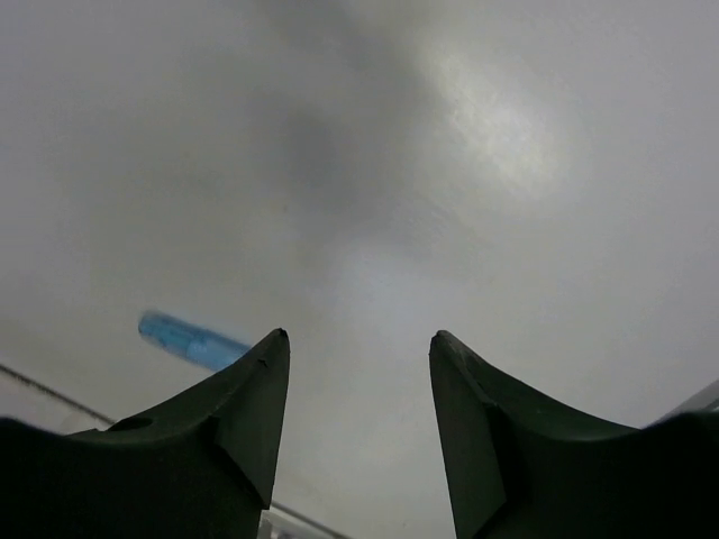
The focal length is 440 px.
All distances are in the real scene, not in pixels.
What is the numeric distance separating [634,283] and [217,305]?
0.896ft

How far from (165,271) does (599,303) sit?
0.934 ft

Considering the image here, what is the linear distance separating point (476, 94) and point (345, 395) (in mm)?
224

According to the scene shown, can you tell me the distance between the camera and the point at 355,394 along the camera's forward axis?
33.1cm

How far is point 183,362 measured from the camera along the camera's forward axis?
12.72 inches

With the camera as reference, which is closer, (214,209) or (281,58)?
(281,58)

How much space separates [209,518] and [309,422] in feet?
0.938

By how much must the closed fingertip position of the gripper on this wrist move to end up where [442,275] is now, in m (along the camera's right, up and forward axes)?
(0.050, 0.021, 0.134)

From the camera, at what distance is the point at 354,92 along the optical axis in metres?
0.235

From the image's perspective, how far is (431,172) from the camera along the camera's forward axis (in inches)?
9.95

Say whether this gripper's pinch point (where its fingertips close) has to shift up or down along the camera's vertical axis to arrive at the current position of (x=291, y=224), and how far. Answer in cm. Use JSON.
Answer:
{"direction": "up", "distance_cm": 5.3}

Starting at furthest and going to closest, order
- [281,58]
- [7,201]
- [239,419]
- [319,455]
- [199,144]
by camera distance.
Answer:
[319,455] > [7,201] > [199,144] > [281,58] > [239,419]

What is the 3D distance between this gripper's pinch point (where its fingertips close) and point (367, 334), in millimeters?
158

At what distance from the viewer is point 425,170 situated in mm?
252

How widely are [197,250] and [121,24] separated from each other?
0.128m

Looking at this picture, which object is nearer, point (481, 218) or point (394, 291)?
point (481, 218)

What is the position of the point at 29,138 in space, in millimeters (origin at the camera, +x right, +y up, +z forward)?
(-195, 79, 252)

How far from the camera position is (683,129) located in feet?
0.776

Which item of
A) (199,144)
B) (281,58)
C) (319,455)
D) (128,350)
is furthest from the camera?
(319,455)

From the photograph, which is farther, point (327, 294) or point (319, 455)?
point (319, 455)

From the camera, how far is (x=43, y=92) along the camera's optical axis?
0.790 feet

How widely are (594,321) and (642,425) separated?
0.109m

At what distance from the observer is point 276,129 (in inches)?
9.66

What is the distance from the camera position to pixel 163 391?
337 millimetres

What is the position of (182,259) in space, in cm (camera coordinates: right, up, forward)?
(-12.0, 1.0, 28.5)

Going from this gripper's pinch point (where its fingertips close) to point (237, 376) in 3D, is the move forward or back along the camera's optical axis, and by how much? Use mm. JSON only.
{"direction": "back", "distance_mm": 47}

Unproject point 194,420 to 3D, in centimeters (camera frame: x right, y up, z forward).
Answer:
(-3.0, -2.5, 7.5)
